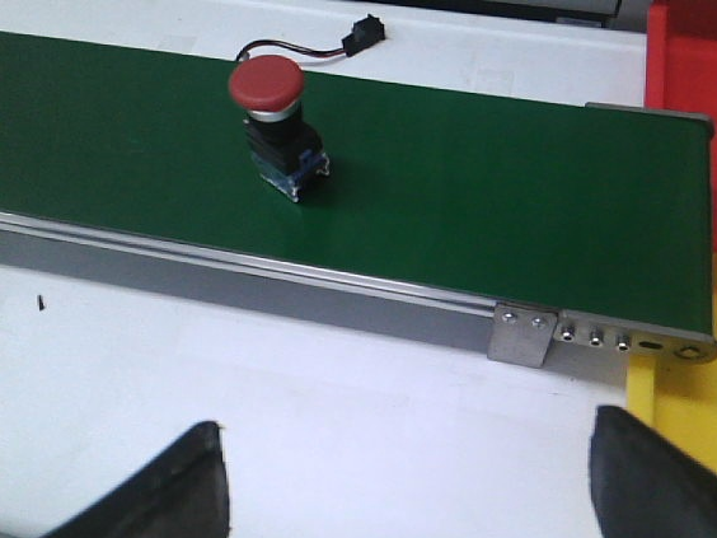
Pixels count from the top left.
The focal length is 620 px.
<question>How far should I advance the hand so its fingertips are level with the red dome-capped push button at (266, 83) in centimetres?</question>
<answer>23.0 cm</answer>
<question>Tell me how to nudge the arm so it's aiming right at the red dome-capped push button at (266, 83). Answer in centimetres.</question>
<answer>Left: 7.2 cm, up: 5.8 cm</answer>
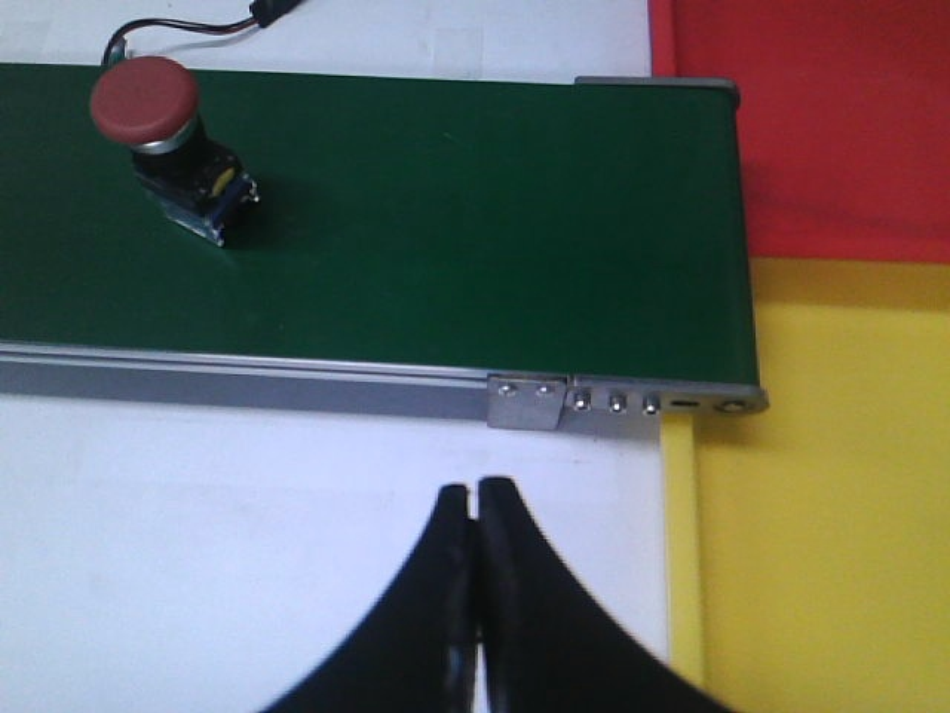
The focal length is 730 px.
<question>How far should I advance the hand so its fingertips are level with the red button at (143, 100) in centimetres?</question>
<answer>17.4 cm</answer>
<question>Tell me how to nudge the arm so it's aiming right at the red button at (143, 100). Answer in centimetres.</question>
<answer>Left: 12.0 cm, up: 5.8 cm</answer>
